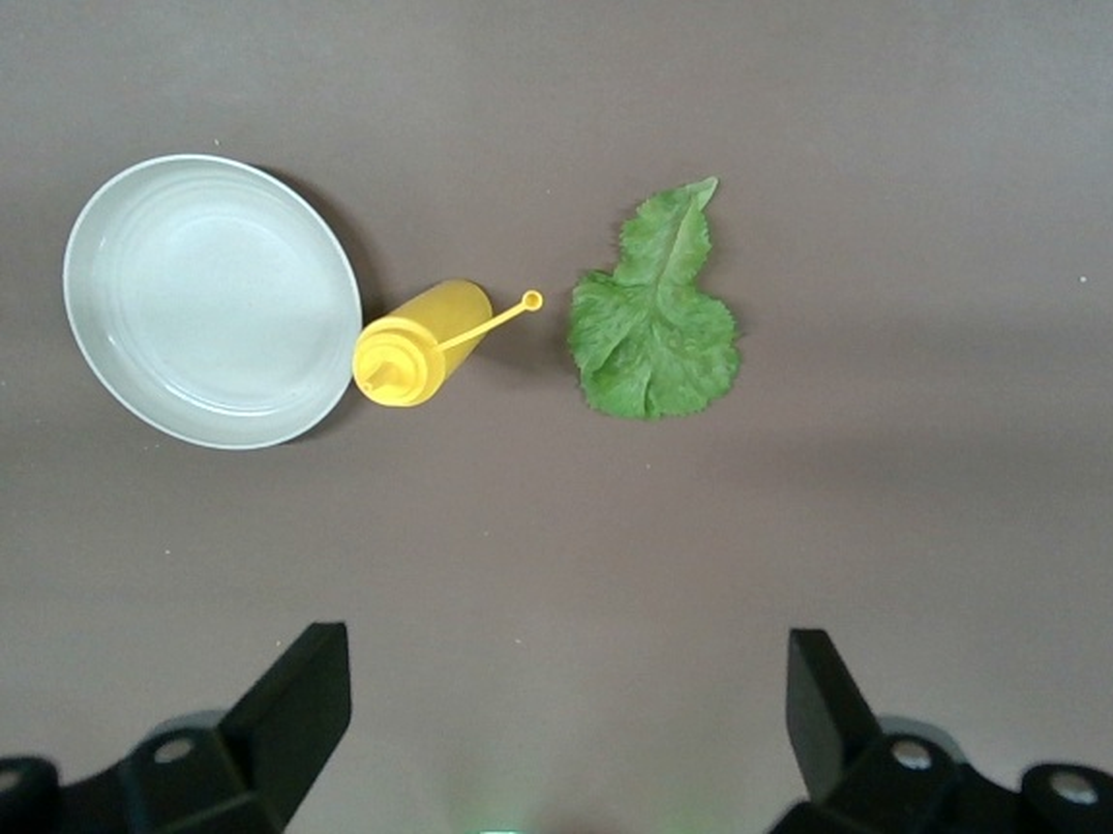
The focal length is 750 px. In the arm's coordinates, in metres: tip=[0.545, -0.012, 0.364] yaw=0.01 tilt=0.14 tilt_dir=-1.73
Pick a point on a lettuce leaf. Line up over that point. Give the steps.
Lettuce leaf: at (659, 312)
Where the gripper would land: (614, 334)
Offset right in the picture: about 0.030 m
Offset up in the picture: about 0.014 m
Picture right, in the arm's axes = (cos(yaw), sin(yaw)) = (cos(0.01), sin(0.01)) = (1.000, 0.010)
Picture up, in the arm's axes = (-sin(yaw), cos(yaw)) = (-0.010, 1.000)
Move = offset right * picture right + offset up * picture up = 0.030 * (1.000, 0.010) + 0.014 * (-0.010, 1.000) = (0.030, 0.014) m
Target = tip + move = (0.545, -0.012) + (0.030, 0.014) = (0.575, 0.002) m
Distance to move = sqrt(0.030^2 + 0.014^2) = 0.033 m
Lined up before moving (within 0.02 m)? 0.033 >= 0.02, so no
